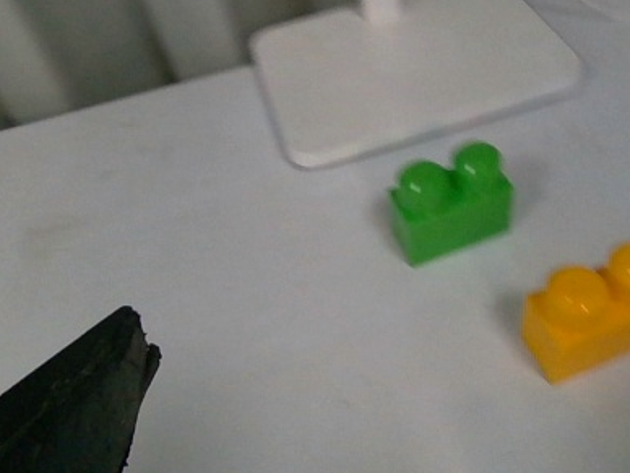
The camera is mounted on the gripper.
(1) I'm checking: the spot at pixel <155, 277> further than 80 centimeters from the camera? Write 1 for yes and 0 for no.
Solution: 0
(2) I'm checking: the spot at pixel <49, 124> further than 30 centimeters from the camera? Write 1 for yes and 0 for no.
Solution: 1
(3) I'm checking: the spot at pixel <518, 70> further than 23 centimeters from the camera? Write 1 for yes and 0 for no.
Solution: 1
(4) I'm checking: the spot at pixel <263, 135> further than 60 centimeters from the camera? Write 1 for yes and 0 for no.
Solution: 0
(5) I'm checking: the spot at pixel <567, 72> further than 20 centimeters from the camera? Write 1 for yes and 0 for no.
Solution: 1
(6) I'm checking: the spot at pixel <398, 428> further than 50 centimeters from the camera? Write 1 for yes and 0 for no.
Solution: 0
